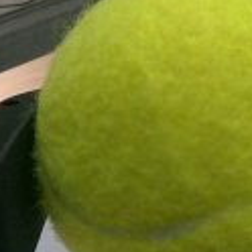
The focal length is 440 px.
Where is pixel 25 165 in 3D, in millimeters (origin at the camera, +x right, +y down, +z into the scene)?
(-21, 8, 94)

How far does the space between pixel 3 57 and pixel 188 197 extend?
172.7cm

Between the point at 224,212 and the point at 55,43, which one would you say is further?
the point at 55,43

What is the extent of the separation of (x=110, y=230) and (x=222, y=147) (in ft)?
0.084

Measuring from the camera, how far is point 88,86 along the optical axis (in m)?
0.078

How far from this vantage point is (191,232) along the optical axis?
0.235 ft

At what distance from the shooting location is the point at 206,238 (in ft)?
0.234

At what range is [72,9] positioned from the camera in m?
1.980

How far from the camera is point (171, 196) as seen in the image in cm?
7.1

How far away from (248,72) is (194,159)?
0.65 inches

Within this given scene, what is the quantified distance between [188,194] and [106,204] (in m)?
0.015

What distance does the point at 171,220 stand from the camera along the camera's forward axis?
0.237 feet

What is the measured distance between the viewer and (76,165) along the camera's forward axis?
0.080 metres

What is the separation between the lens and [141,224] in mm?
75

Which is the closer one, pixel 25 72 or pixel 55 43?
pixel 25 72

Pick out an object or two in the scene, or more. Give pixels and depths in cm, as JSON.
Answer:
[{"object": "yellow-green tennis ball", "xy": [212, 138], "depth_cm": 6.9}]

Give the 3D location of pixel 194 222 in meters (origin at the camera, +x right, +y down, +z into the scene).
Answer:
(0.011, 0.016, 0.071)

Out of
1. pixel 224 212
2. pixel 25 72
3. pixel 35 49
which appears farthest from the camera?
pixel 35 49
